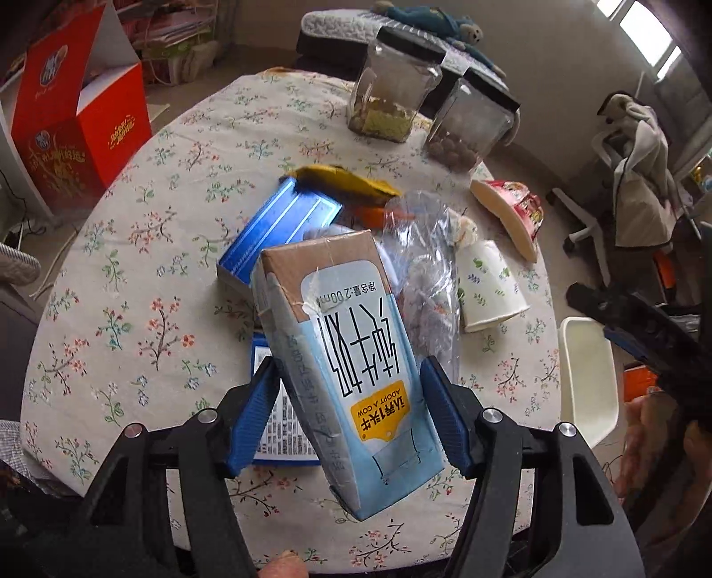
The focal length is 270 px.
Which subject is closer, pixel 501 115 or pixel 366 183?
pixel 366 183

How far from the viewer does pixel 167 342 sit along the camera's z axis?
0.18 meters

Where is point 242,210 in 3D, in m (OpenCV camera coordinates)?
(-0.106, -0.082, 0.245)

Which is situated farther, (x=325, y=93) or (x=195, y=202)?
(x=325, y=93)

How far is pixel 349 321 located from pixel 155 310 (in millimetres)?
182

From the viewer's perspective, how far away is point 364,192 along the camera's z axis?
25.1 cm

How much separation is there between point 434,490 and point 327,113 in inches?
19.10

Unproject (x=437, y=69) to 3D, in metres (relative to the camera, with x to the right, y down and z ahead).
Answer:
(0.113, -0.292, 0.254)

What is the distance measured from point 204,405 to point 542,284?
439 millimetres

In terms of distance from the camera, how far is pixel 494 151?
1060mm

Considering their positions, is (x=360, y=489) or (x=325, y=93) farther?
(x=325, y=93)

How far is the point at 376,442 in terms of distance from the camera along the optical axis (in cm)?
9.4

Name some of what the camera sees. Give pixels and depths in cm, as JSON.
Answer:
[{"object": "milk carton", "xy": [343, 356], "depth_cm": 9.5}, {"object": "table", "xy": [134, 276], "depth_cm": 18.8}]

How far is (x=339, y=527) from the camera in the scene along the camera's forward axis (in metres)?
0.16

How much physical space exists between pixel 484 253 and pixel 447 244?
2.68 inches

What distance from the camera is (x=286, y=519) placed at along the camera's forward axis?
0.15 m

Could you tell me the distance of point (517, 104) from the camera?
0.26 meters

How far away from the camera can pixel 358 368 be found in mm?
97
